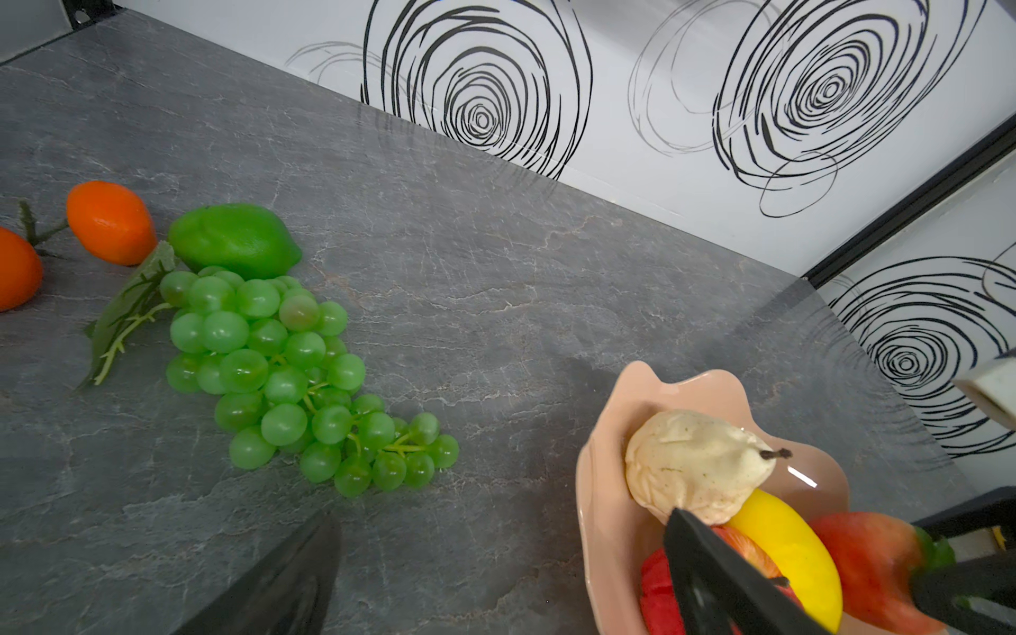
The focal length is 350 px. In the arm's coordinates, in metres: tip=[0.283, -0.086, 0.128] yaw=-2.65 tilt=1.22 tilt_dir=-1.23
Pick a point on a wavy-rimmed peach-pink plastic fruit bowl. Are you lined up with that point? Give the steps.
Wavy-rimmed peach-pink plastic fruit bowl: pixel (622, 532)
Going straight down, the gripper lands at: (408, 592)
Gap right in the picture ≈ 0.128 m
Gap up in the picture ≈ 0.031 m
Picture right, in the arm's axes = (cos(yaw), sin(yaw)) = (cos(-2.65), sin(-2.65)) = (-0.882, -0.472)
Picture up, in the arm's axes = (-sin(yaw), cos(yaw)) = (0.472, -0.882)
Move = gap right · picture right + gap up · picture up = 0.128 · (-0.882, -0.472) + 0.031 · (0.472, -0.882) = (-0.098, -0.088) m
Target = tip + move = (0.283, -0.086) + (-0.098, -0.088) = (0.185, -0.174) m
Distance to move = √((-0.098)² + (-0.088)²) = 0.132 m
Lined up (within 0.02 m)? 0.132 ≥ 0.02, so no
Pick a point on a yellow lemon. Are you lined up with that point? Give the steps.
Yellow lemon: pixel (767, 519)
Going straight down, the gripper lands at: (408, 592)
Gap right in the picture ≈ 0.202 m
Gap up in the picture ≈ 0.034 m
Picture right, in the arm's axes = (cos(yaw), sin(yaw)) = (cos(-2.65), sin(-2.65)) = (-0.882, -0.472)
Picture up, in the arm's axes = (-sin(yaw), cos(yaw)) = (0.472, -0.882)
Move = gap right · picture right + gap up · picture up = 0.202 · (-0.882, -0.472) + 0.034 · (0.472, -0.882) = (-0.162, -0.125) m
Target = tip + move = (0.283, -0.086) + (-0.162, -0.125) = (0.121, -0.211) m
Distance to move = √((-0.162)² + (-0.125)²) = 0.205 m
Lined up (within 0.02 m)? 0.205 ≥ 0.02, so no
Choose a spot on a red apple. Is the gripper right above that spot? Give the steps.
Red apple: pixel (876, 547)
Going straight down, the gripper lands at: (408, 592)
Gap right in the picture ≈ 0.261 m
Gap up in the picture ≈ 0.019 m
Picture right, in the arm's axes = (cos(yaw), sin(yaw)) = (cos(-2.65), sin(-2.65)) = (-0.882, -0.472)
Picture up, in the arm's axes = (-sin(yaw), cos(yaw)) = (0.472, -0.882)
Move = gap right · picture right + gap up · picture up = 0.261 · (-0.882, -0.472) + 0.019 · (0.472, -0.882) = (-0.221, -0.140) m
Target = tip + move = (0.283, -0.086) + (-0.221, -0.140) = (0.062, -0.226) m
Distance to move = √((-0.221)² + (-0.140)²) = 0.262 m
Lined up (within 0.02 m)? 0.262 ≥ 0.02, so no
